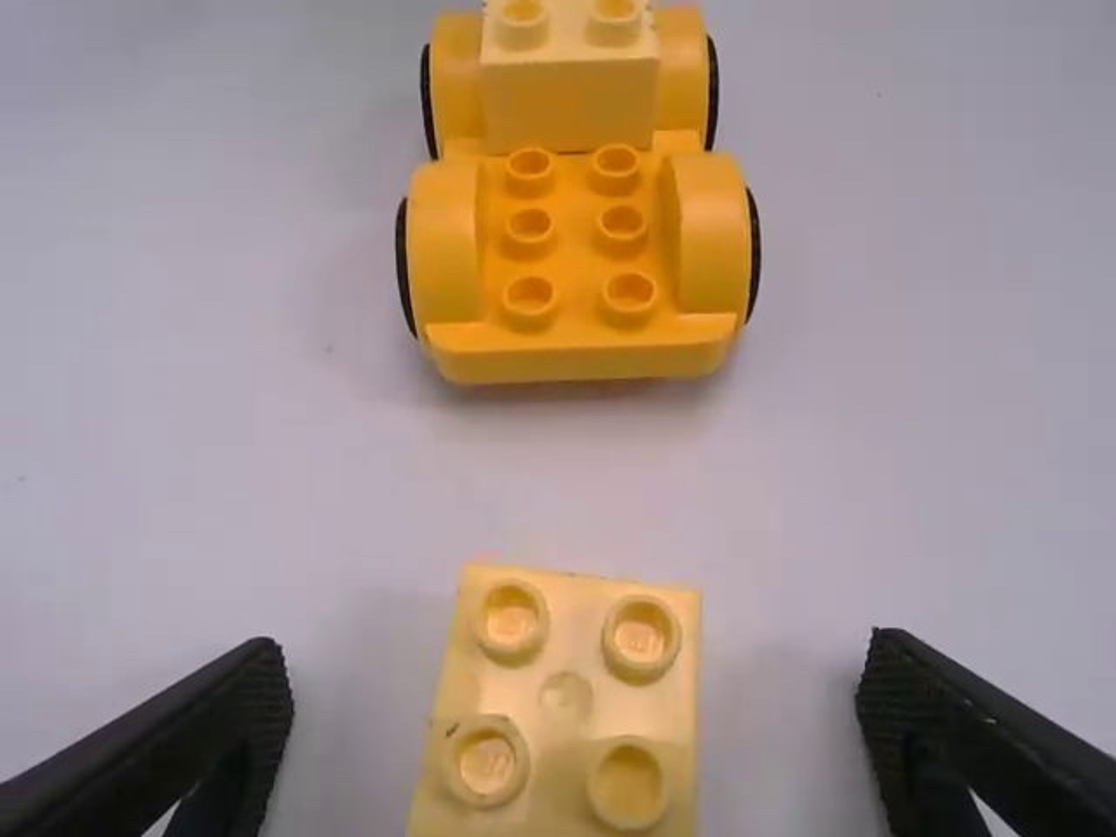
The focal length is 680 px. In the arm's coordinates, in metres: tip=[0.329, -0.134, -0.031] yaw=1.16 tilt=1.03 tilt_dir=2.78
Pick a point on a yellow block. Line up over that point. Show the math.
Yellow block: at (564, 724)
Going straight down, the gripper lands at: (576, 672)
Gap right in the picture ~ 0.000 m
Gap up in the picture ~ -0.008 m
Picture right, in the arm's axes = (cos(yaw), sin(yaw)) = (cos(1.16), sin(1.16)) = (0.399, 0.917)
Picture up, in the arm's axes = (-sin(yaw), cos(yaw)) = (-0.917, 0.399)
Move = gap right * picture right + gap up * picture up = 0.000 * (0.399, 0.917) + (-0.008) * (-0.917, 0.399) = (0.007, -0.003) m
Goal = tip + move = (0.329, -0.134) + (0.007, -0.003) = (0.336, -0.137) m
Distance to move = sqrt(0.007**2 + (-0.003)**2) = 0.008 m
Lined up before moving (within 0.02 m)? 0.008 < 0.02, so yes
